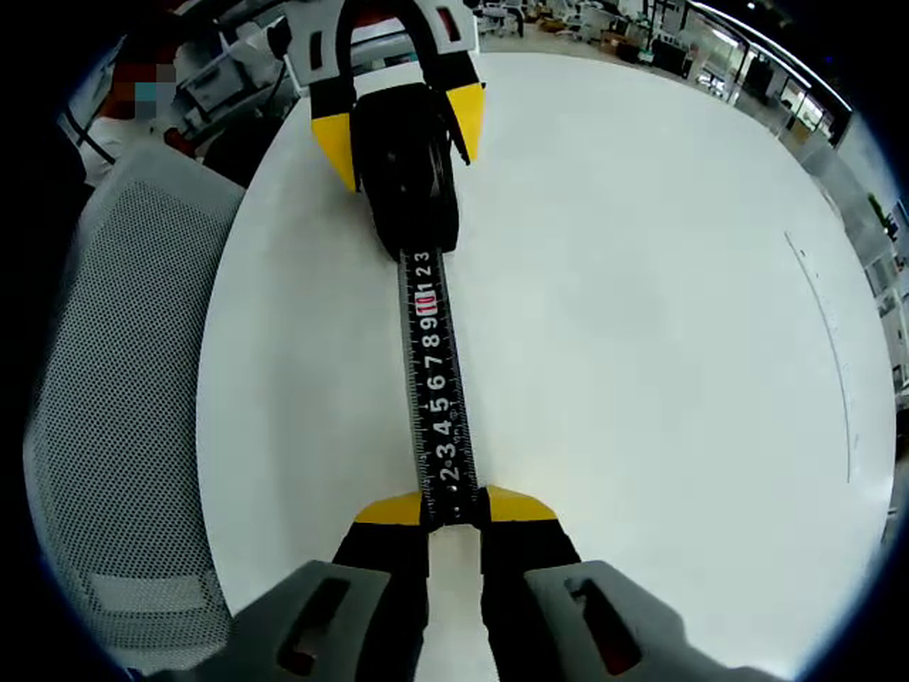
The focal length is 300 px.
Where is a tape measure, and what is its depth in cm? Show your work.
Position in the image: (443, 451)
Opposite edges: (408, 391), (460, 383)
Size in pixels = √((460 − 408)² + (391 − 383)²) = 53 px
True size ≈ 2.2 cm
Depth = focal length × true size / size in pixels = 300 × 2.2 / 53 = 12.5 cm
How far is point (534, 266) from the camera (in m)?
0.159
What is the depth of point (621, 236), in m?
0.163
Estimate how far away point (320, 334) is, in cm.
15.6
